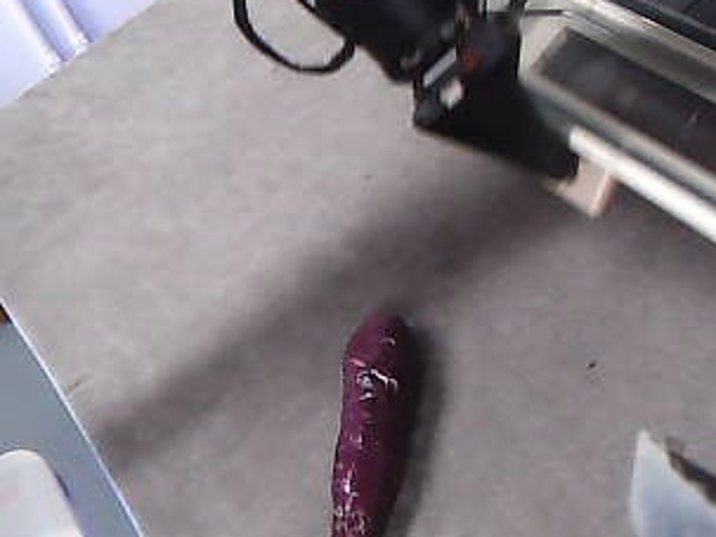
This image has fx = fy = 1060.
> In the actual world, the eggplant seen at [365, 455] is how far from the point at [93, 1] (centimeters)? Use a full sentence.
The eggplant seen at [365, 455] and the point at [93, 1] are 119.0 centimetres apart.
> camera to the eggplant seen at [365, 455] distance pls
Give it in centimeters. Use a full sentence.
In camera coordinates, the eggplant seen at [365, 455] has a depth of 56.0 centimetres.
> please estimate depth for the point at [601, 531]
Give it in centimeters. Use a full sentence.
The photo places the point at [601, 531] at a depth of 53.0 centimetres.
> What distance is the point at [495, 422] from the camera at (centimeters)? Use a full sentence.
The point at [495, 422] has a depth from the camera of 58.3 centimetres.
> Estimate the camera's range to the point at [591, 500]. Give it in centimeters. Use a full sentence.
The camera sees the point at [591, 500] at a depth of 54.1 centimetres.
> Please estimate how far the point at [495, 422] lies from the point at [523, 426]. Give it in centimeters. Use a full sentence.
The vector from the point at [495, 422] to the point at [523, 426] has a length of 1.6 centimetres.
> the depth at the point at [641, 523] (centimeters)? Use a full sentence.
In this image, the depth of the point at [641, 523] is roughly 11.8 centimetres.
